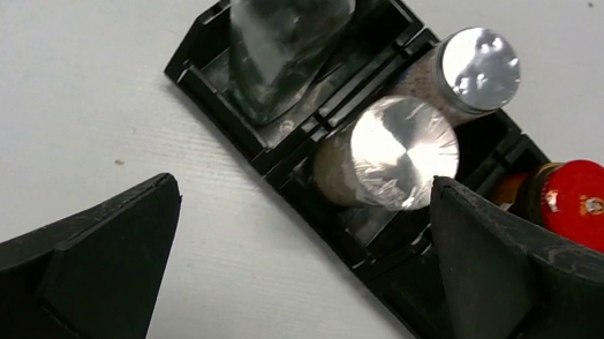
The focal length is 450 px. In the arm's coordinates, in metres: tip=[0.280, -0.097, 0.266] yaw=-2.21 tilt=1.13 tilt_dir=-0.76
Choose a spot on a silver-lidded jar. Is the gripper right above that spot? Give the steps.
Silver-lidded jar: pixel (382, 162)
Going straight down, the gripper lands at: (240, 219)
Error right in the picture ≈ 0.068 m
Error up in the picture ≈ 0.027 m
Picture right, in the arm's axes = (cos(yaw), sin(yaw)) = (cos(-2.21), sin(-2.21)) = (-0.597, -0.803)
Picture up, in the arm's axes = (-sin(yaw), cos(yaw)) = (0.803, -0.597)
Move = error right × picture right + error up × picture up = 0.068 × (-0.597, -0.803) + 0.027 × (0.803, -0.597) = (-0.019, -0.071) m
New position = tip + move = (0.280, -0.097) + (-0.019, -0.071) = (0.261, -0.168) m
Distance to move = √((-0.019)² + (-0.071)²) = 0.073 m
Lined up (within 0.02 m)? 0.073 ≥ 0.02, so no
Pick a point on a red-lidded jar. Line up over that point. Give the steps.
Red-lidded jar: pixel (574, 198)
Going straight down, the gripper lands at: (240, 219)
Error right in the picture ≈ 0.212 m
Error up in the picture ≈ 0.010 m
Picture right, in the arm's axes = (cos(yaw), sin(yaw)) = (cos(-2.21), sin(-2.21)) = (-0.597, -0.803)
Picture up, in the arm's axes = (-sin(yaw), cos(yaw)) = (0.803, -0.597)
Move = error right × picture right + error up × picture up = 0.212 × (-0.597, -0.803) + 0.010 × (0.803, -0.597) = (-0.119, -0.176) m
New position = tip + move = (0.280, -0.097) + (-0.119, -0.176) = (0.161, -0.273) m
Distance to move = √((-0.119)² + (-0.176)²) = 0.212 m
Lined up to begin with (within 0.02 m)? 0.212 ≥ 0.02, so no
